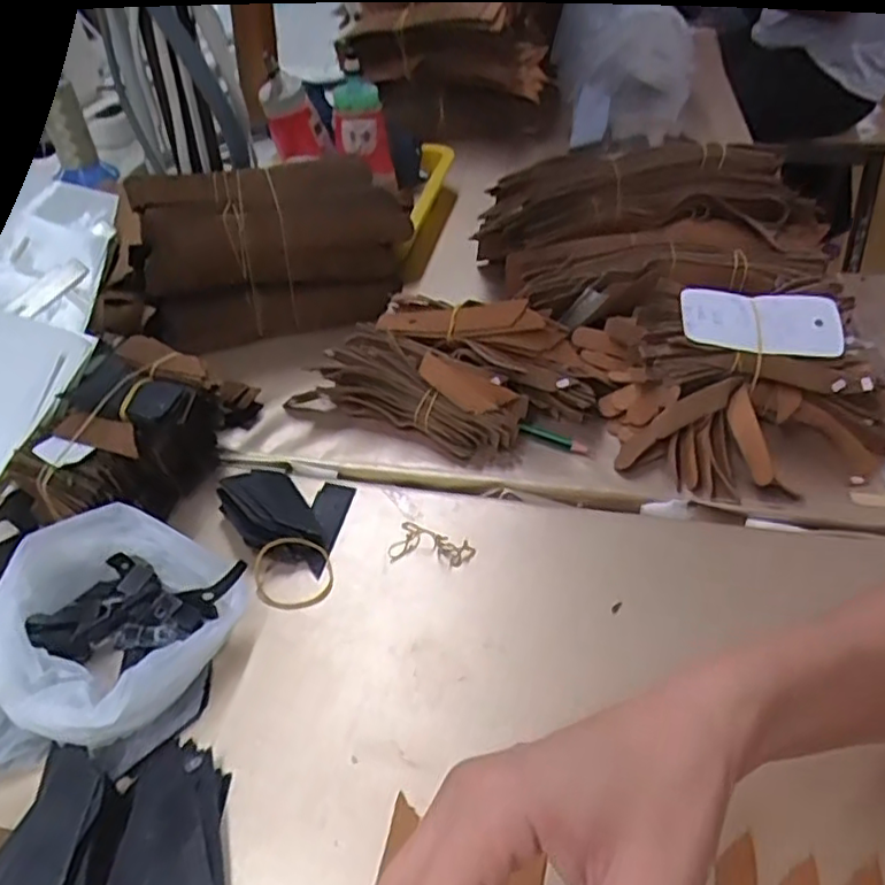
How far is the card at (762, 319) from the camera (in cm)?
50.5
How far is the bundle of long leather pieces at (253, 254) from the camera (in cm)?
61.2
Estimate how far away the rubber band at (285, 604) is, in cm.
43.7
